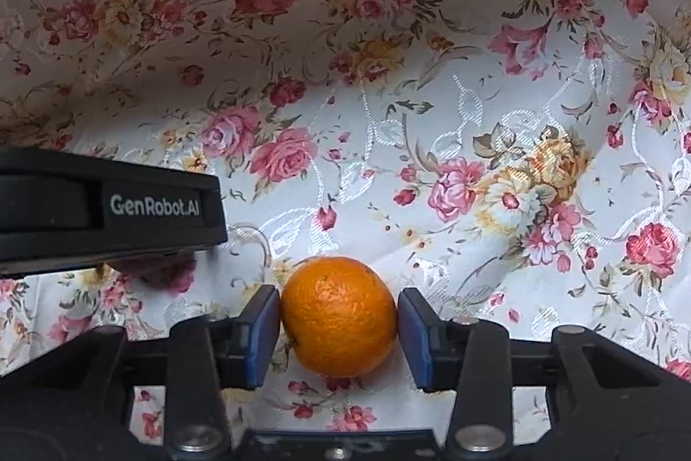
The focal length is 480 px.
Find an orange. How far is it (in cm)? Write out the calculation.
Pixel: (337, 307)
Opposite edges: (339, 257), (339, 377)
Size in the image = 377 - 257 = 120 px
Physical size ≈ 3.6 cm
Depth = focal length · physical size / size in the image = 480 · 3.6 / 120 = 14.4 cm
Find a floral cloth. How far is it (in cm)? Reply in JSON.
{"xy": [502, 32], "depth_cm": 20.2}
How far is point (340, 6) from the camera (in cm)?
20.8
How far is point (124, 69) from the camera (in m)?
0.222
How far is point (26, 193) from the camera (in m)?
0.066
